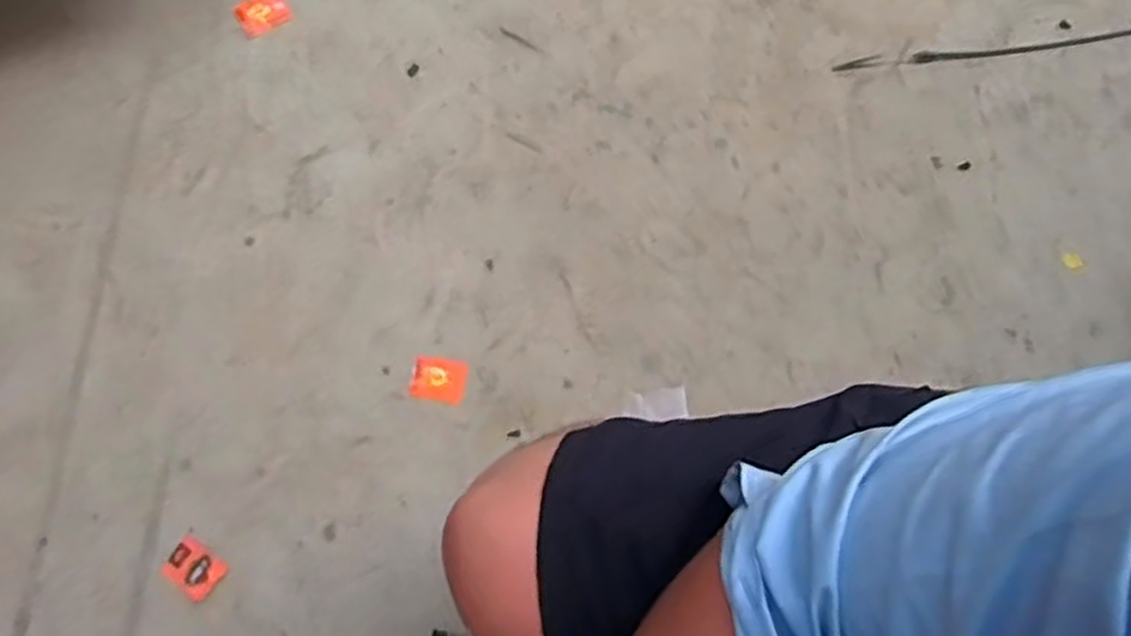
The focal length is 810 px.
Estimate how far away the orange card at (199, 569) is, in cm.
97.8
